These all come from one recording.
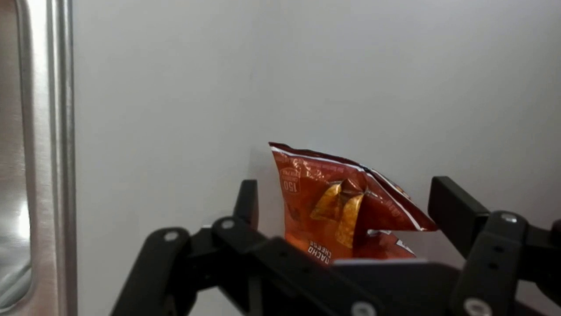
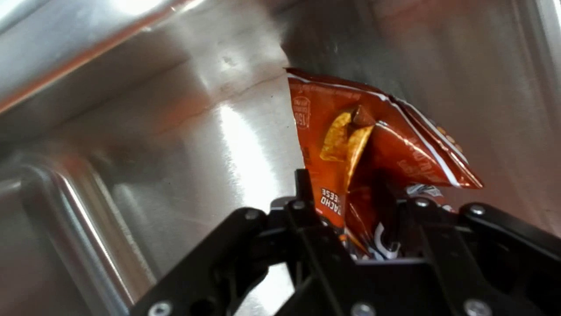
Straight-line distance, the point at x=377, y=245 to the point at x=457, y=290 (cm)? 8.8 cm
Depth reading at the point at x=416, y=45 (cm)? 18.9 cm
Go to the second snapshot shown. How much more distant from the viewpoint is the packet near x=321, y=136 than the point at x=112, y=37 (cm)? 4.3 cm
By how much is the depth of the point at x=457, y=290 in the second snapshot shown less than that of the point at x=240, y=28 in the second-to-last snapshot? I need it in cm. 16.1 cm
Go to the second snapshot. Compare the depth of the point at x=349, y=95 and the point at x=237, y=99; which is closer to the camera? The point at x=349, y=95
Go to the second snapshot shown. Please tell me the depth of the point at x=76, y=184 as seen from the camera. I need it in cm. 23.7 cm
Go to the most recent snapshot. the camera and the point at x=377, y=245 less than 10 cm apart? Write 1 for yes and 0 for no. 0
